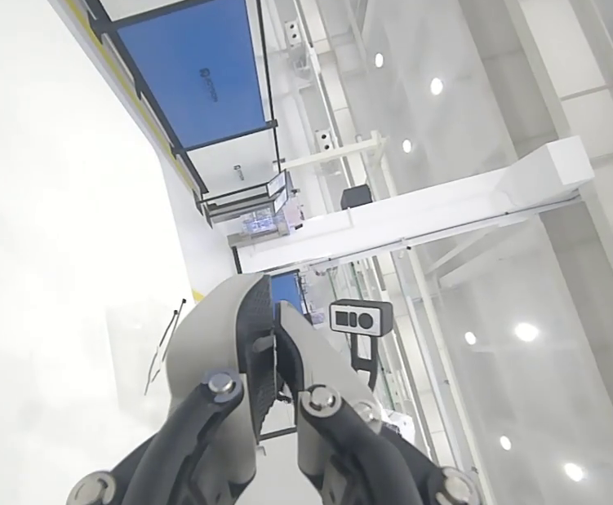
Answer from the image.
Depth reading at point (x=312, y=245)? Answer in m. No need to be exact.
About 3.2 m.

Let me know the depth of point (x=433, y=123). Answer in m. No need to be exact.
Looks like 4.0 m.

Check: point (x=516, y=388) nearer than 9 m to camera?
yes

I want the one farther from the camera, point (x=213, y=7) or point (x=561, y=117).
I'd go with point (x=561, y=117).

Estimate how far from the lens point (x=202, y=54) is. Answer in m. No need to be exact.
I'd estimate 2.4 m.

